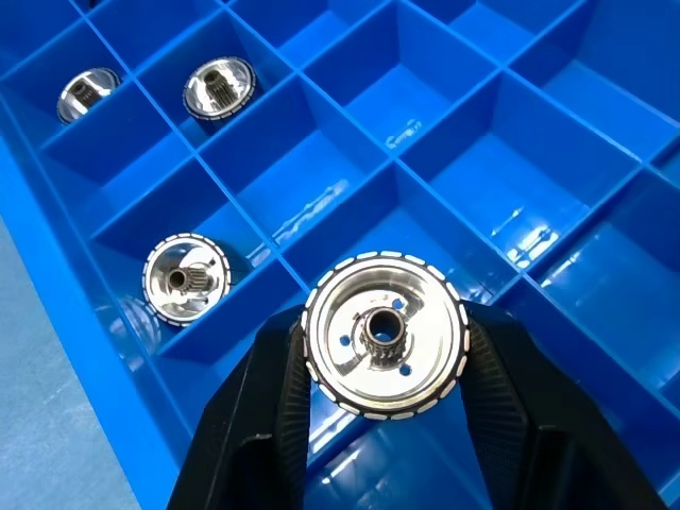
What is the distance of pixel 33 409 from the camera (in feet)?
0.646

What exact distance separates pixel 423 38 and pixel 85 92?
0.539 ft

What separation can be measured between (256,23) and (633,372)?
213 millimetres

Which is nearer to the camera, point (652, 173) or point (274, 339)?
point (274, 339)

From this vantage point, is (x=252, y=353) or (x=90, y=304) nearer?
(x=252, y=353)

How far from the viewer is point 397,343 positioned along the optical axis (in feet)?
0.294

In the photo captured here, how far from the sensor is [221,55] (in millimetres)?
201

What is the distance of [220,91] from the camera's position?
186 millimetres

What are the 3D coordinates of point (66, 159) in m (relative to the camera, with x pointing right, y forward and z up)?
(-0.125, 0.189, 0.046)

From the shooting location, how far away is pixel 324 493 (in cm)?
14.1

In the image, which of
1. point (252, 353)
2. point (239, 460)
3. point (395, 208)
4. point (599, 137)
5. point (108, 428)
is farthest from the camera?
point (395, 208)

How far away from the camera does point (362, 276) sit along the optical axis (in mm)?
98

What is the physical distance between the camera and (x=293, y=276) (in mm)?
148

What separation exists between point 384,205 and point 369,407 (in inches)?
3.85

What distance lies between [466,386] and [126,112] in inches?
7.42

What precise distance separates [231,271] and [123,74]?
14.1 cm

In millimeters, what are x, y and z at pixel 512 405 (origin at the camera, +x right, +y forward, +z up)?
(28, 68, -24)

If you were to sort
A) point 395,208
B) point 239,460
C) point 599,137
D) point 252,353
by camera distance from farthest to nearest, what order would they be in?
point 395,208 → point 599,137 → point 252,353 → point 239,460

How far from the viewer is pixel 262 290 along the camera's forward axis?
0.150m

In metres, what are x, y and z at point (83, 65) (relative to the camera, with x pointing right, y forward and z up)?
(-0.131, 0.209, 0.099)

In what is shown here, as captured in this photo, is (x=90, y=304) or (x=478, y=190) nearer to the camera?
(x=90, y=304)

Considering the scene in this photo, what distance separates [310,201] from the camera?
0.193 meters

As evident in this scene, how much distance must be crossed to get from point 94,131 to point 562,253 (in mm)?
207
